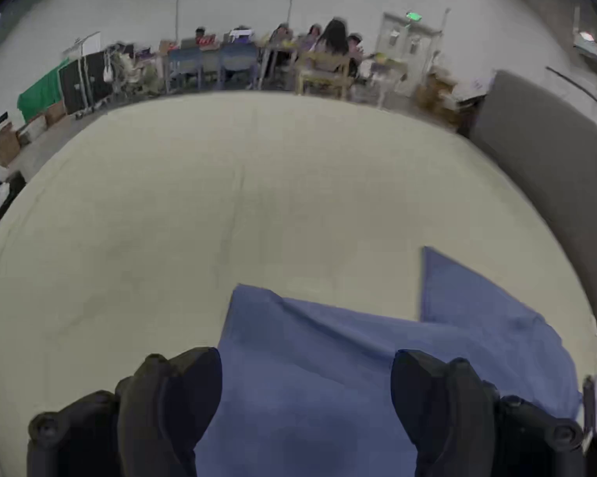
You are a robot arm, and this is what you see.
Q: Tell me: the spot at (175, 303) or the spot at (214, 263), which is nearer the camera?
A: The spot at (175, 303).
Q: How far off is the spot at (329, 92) from whoever took this picture?
A: 297 centimeters.
Q: From the camera, how far is the spot at (432, 154)?
A: 61 centimeters.
Q: how about the spot at (251, 346), is it farther than 8 centimeters from the camera
Write 1 for yes and 0 for no.
A: 1
